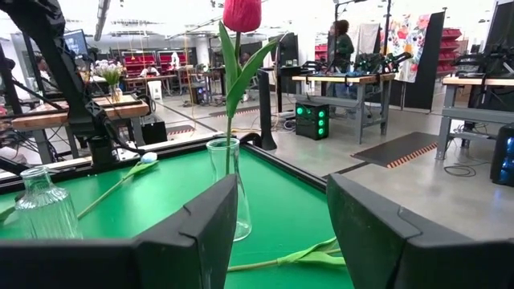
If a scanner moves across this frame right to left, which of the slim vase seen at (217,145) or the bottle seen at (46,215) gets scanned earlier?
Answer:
the slim vase
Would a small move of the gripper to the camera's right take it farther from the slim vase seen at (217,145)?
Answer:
yes
